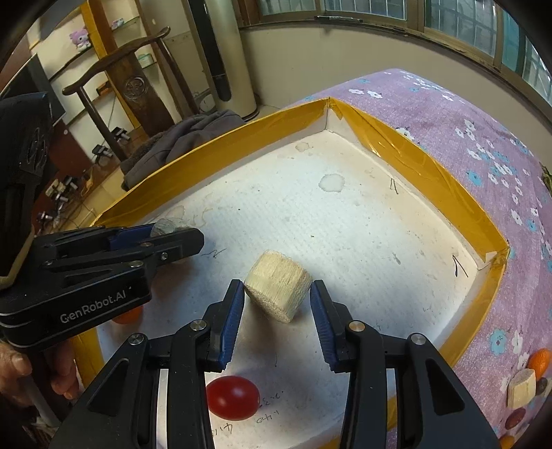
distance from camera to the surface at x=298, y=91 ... 1390 millimetres
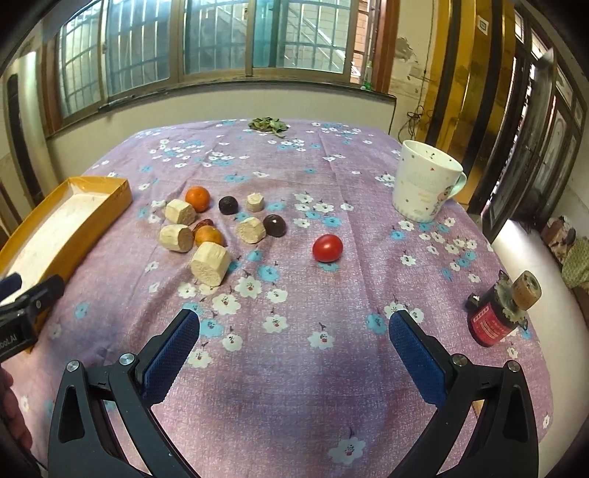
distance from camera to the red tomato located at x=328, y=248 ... 227 millimetres
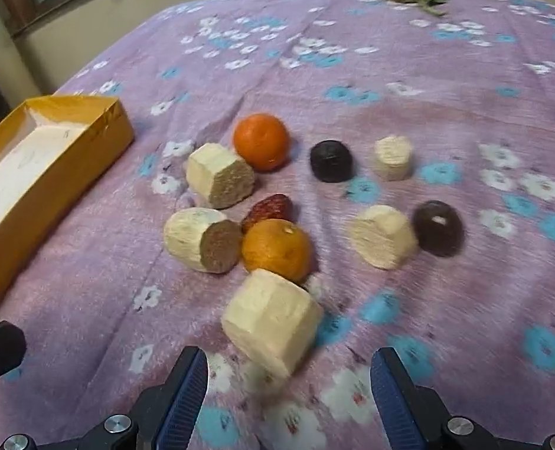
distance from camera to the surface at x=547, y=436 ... 94 millimetres
